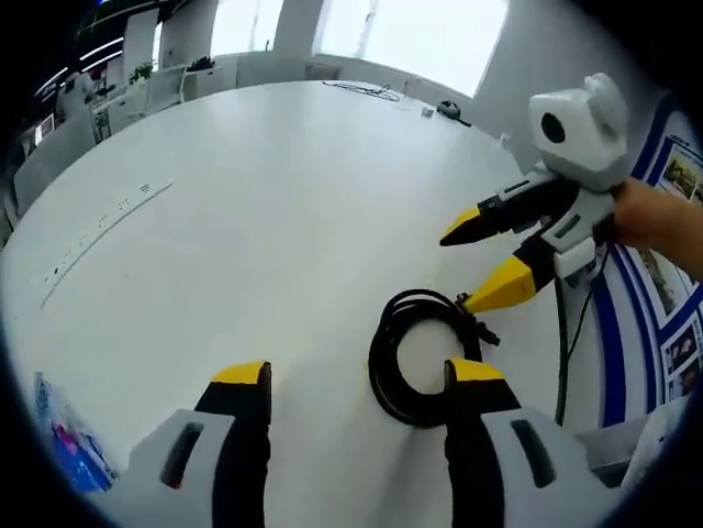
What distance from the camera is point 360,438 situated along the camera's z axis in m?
0.123

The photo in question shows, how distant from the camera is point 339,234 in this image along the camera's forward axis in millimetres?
240

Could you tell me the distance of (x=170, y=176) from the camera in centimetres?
24.2

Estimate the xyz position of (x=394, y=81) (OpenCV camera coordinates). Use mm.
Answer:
(334, -1637, 1632)

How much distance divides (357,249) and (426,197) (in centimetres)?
17.1

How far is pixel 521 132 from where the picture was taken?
1.356 metres

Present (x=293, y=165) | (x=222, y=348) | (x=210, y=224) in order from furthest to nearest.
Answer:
(x=293, y=165) → (x=210, y=224) → (x=222, y=348)

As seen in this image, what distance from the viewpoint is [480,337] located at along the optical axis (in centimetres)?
17.8

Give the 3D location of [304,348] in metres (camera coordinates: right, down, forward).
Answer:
(-0.039, 0.063, 0.157)

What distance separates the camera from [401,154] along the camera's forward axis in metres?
0.430

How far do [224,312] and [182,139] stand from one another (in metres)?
0.417

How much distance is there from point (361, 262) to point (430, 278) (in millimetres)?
73

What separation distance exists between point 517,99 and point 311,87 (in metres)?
1.652

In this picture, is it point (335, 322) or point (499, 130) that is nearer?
point (335, 322)

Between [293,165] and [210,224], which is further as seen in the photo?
[293,165]

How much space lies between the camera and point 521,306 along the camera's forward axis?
0.238m

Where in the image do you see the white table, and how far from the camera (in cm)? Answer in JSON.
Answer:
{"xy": [275, 198], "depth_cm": 25.4}

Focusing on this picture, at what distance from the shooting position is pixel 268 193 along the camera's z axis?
258 mm
